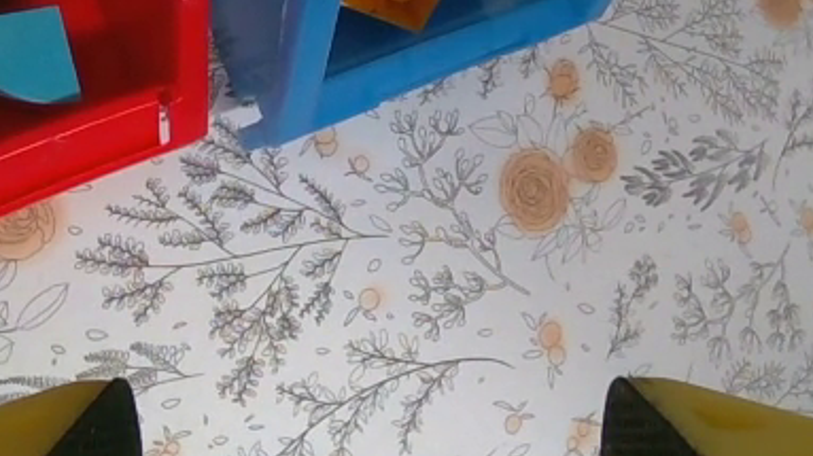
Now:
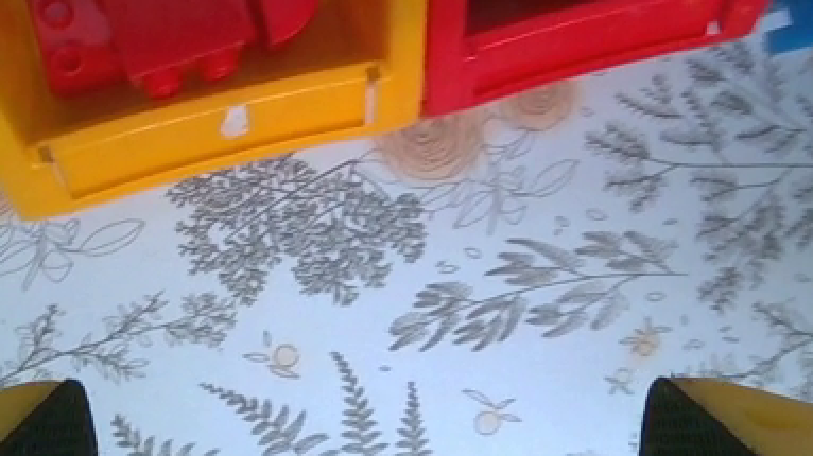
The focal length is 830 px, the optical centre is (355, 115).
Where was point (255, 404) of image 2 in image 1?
out of view
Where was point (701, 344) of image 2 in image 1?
[226, 439]
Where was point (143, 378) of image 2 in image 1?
out of view
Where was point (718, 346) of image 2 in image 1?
[244, 437]
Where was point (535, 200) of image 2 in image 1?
[25, 333]
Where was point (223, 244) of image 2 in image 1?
out of view
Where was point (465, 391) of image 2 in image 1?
out of view
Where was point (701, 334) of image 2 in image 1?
[225, 429]
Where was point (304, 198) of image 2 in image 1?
out of view
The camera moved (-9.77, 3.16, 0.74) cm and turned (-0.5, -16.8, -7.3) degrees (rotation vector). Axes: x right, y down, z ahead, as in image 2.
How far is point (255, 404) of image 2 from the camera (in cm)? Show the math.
In image 1: out of view, so can't triangulate
Depth: about 26.8 cm
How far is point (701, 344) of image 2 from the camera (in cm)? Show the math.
In image 1: (226, 439)
Lens distortion: small
Corrected for the turn = (226, 439) rotated by (0.5, 16.8, 7.3) degrees = (431, 424)
Parallax in x = 431 - 701 = -270 px
Pixels from centre = 431 - 355 = 76 px
Depth = (focal length * move right - pixels from centre * move ahead) / parallax = (830 * (-9.77) - 76 * 0.74) / (-270) = (-8109.1 - 56.24) / (-270) = -8165.34 / (-270) = 30.2 cm
